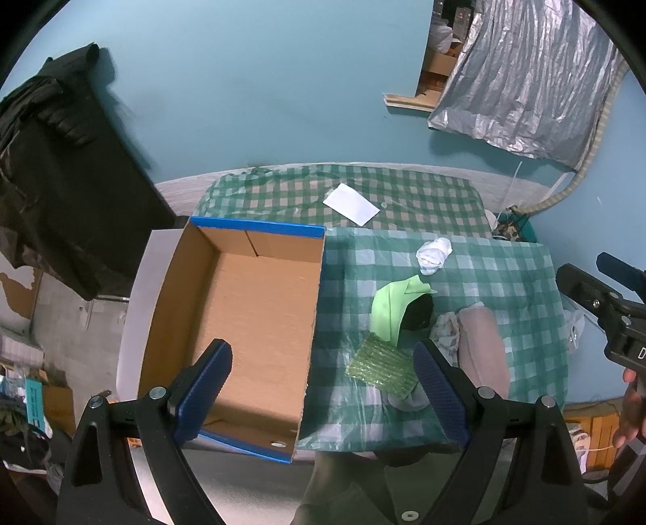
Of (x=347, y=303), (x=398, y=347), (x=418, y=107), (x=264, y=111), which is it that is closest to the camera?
(x=398, y=347)

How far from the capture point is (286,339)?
0.385m

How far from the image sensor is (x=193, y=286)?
15.42 inches

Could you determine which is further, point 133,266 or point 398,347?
point 133,266

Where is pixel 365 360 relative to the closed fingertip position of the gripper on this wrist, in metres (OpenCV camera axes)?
(0.066, 0.100, 0.224)

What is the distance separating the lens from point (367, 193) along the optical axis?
92.1cm

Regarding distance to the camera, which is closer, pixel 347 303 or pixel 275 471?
pixel 347 303

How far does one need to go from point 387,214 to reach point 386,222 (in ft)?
0.126

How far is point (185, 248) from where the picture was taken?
35.7cm

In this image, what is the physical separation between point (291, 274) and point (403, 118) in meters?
0.712

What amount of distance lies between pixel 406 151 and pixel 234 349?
923 millimetres

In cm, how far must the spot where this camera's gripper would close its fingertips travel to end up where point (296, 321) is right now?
27.4

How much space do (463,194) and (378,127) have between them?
0.472 metres

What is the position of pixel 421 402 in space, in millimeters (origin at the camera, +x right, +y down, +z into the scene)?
(144, 188, 300)

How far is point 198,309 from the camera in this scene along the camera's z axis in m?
0.406

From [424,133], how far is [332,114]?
36.1cm

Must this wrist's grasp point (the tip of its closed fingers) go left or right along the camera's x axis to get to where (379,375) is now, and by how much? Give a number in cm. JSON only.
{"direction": "right", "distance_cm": 8.7}

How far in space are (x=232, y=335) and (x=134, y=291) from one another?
0.262 m

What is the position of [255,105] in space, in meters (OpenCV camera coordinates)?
(-0.220, -0.557, 0.672)

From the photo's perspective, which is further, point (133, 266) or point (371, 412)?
point (133, 266)

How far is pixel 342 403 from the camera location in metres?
0.343

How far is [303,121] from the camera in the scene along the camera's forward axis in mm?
752

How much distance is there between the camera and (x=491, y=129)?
633 millimetres

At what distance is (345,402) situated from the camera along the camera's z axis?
34.4 centimetres

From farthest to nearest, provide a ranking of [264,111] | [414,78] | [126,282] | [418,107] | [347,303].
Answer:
[126,282]
[264,111]
[418,107]
[414,78]
[347,303]

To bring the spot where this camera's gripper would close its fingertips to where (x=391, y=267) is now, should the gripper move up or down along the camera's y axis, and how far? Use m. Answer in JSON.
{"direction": "up", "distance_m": 0.042}

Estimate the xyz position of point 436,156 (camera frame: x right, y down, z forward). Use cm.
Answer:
(48.1, -48.3, 87.9)
